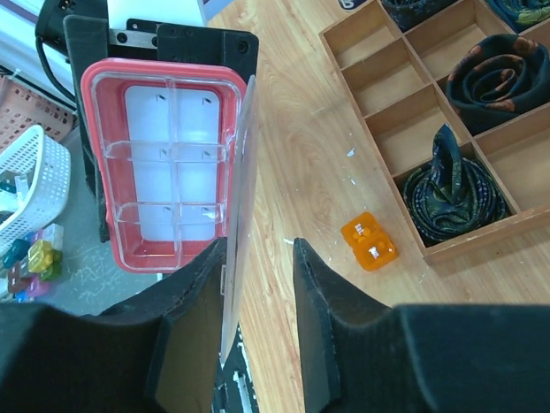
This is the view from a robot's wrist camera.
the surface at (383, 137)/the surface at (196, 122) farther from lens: The surface at (383, 137).
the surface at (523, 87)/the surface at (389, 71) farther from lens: The surface at (389, 71).
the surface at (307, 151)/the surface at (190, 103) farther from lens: The surface at (307, 151).
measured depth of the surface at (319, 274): 4 inches.
